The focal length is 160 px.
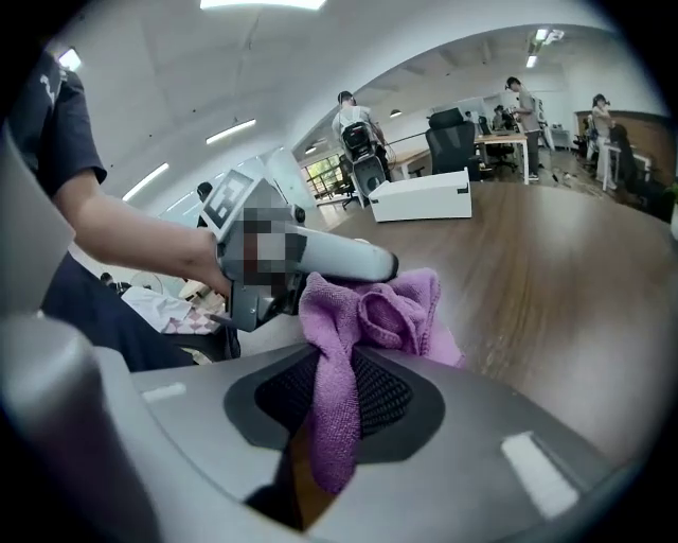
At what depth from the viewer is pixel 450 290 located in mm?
187

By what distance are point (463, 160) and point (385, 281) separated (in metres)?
1.809

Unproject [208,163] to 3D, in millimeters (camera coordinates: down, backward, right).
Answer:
(-2731, -3182, -3526)

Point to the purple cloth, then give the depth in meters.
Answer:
(371, 309), 0.108 meters

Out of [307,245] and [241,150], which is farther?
[241,150]

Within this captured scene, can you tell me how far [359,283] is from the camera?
11.1 cm

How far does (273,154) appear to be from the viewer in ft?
14.269

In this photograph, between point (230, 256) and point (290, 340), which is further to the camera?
point (290, 340)

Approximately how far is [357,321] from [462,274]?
0.625 ft

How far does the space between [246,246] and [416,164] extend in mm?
2303

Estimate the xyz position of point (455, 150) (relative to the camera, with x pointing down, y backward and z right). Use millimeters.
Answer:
(-1097, -1134, 1112)

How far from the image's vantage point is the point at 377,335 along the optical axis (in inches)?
4.01

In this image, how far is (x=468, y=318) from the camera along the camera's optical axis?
0.484 feet

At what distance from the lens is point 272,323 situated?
0.278 m

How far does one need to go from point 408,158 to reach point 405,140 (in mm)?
928

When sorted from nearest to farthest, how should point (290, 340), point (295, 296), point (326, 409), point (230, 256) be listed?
point (326, 409) → point (230, 256) → point (295, 296) → point (290, 340)

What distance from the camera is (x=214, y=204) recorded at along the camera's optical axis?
125mm

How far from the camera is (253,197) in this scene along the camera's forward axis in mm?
118
